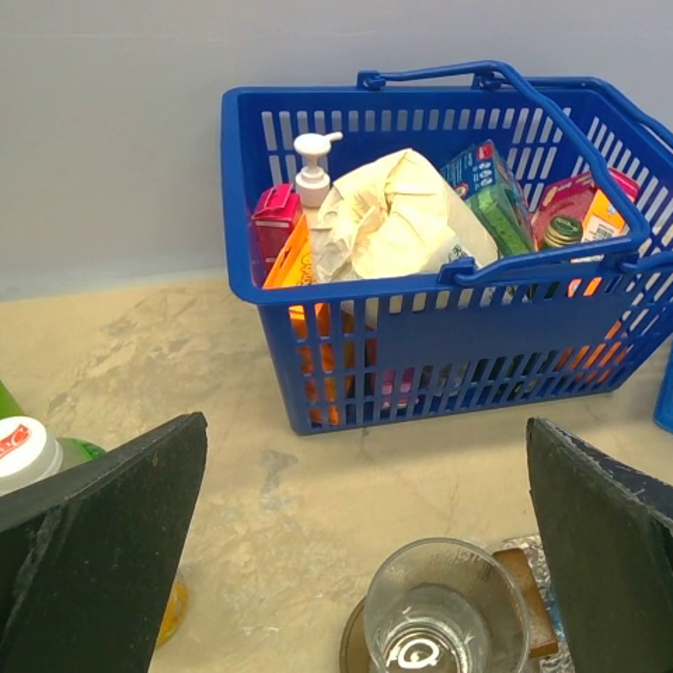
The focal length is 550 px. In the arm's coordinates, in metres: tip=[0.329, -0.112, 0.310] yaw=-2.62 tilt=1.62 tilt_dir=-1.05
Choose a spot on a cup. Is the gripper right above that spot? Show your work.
Cup: pixel (446, 610)
Where the gripper would land: below the image
Gap right in the image ≈ 0.054 m
Gap up in the image ≈ 0.020 m
Image right, in the arm's axes = (cos(yaw), sin(yaw)) = (cos(-2.62), sin(-2.62)) = (-0.867, -0.498)
Image up, in the arm's axes = (-sin(yaw), cos(yaw)) = (0.498, -0.867)
Move = gap right * image right + gap up * image up = 0.054 * (-0.867, -0.498) + 0.020 * (0.498, -0.867) = (-0.037, -0.044) m
New position = tip + move = (0.329, -0.112) + (-0.037, -0.044) = (0.292, -0.156) m
Length of the move = sqrt((-0.037)^2 + (-0.044)^2) = 0.057 m
Lined up (within 0.02 m)? 0.057 >= 0.02, so no
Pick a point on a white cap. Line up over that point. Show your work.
White cap: pixel (13, 454)
Where the gripper would land: below the image
Gap right in the image ≈ -0.138 m
Gap up in the image ≈ 0.033 m
Image right, in the arm's axes = (cos(yaw), sin(yaw)) = (cos(-2.62), sin(-2.62)) = (-0.867, -0.498)
Image up, in the arm's axes = (-sin(yaw), cos(yaw)) = (0.498, -0.867)
Move = gap right * image right + gap up * image up = -0.138 * (-0.867, -0.498) + 0.033 * (0.498, -0.867) = (0.136, 0.040) m
New position = tip + move = (0.329, -0.112) + (0.136, 0.040) = (0.465, -0.072) m
Length of the move = sqrt(0.136^2 + 0.040^2) = 0.142 m
Lined up to begin with (within 0.02 m)? 0.142 >= 0.02, so no
